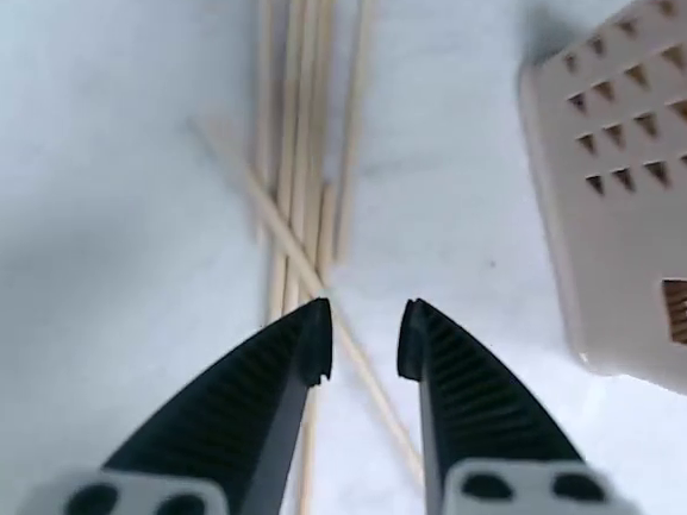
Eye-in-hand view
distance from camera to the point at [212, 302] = 8.1 inches
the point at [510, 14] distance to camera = 9.2 inches
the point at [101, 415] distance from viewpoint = 7.7 inches
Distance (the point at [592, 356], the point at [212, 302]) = 6.3 inches
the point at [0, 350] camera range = 7.5 inches
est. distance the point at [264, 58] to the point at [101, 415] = 5.8 inches
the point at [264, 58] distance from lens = 8.4 inches
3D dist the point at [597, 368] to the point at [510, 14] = 6.3 inches
